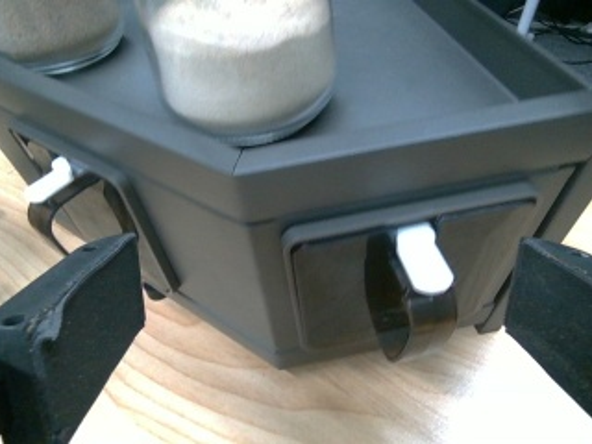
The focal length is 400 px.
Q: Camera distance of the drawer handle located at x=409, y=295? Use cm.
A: Roughly 11.7 centimeters from the viewpoint.
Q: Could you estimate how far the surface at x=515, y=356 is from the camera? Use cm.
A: Looks like 22.0 centimeters.
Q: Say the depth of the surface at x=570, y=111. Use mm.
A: It's about 114 millimeters away.
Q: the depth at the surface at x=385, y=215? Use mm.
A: I'd say 125 millimeters.
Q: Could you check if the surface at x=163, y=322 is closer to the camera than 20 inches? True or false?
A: true
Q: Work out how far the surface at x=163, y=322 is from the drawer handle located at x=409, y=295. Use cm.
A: I'd say 18.6 centimeters.
